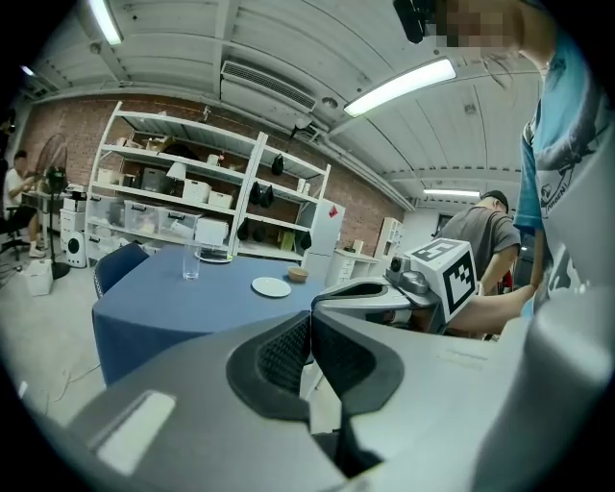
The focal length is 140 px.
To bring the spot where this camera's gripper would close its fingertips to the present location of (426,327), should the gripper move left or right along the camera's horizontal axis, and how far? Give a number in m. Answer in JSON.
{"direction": "right", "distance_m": 0.116}

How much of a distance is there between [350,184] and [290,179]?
1.384 m

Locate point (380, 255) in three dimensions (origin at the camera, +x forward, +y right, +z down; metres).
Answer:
(3.818, 1.959, 0.379)

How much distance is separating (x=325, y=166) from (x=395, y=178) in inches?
67.42

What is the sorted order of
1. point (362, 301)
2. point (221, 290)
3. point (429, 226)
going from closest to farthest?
point (362, 301) < point (221, 290) < point (429, 226)

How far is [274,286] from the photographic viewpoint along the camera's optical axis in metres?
0.562

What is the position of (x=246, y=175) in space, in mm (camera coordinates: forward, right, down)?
(1436, -693, -726)

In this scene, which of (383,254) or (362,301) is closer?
(362,301)

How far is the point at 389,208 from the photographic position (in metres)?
3.889

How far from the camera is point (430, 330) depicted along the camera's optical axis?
4.49 inches

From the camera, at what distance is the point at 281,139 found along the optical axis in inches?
82.32

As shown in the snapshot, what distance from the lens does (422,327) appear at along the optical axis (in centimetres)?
12.3

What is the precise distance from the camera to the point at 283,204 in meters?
2.365

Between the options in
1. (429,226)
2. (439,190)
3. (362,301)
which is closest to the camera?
(362,301)

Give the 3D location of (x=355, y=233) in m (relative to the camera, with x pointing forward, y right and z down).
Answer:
(3.369, 1.076, -0.205)

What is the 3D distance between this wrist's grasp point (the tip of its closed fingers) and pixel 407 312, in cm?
10.4

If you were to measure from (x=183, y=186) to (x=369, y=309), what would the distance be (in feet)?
6.389

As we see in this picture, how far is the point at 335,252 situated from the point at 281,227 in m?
1.114

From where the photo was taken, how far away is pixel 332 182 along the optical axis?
2.756 m

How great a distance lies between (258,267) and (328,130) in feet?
7.845

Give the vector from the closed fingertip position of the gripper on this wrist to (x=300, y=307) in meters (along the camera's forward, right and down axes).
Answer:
(0.369, -0.041, 0.175)

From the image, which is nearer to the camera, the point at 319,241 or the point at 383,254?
the point at 319,241

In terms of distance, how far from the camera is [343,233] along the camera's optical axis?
317.8cm

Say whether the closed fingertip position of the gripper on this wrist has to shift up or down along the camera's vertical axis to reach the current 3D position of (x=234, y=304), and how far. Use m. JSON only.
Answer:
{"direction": "down", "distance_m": 0.133}

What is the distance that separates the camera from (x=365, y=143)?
2.308 meters

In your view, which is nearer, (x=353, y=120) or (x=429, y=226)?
(x=353, y=120)

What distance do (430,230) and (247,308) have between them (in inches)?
198.50
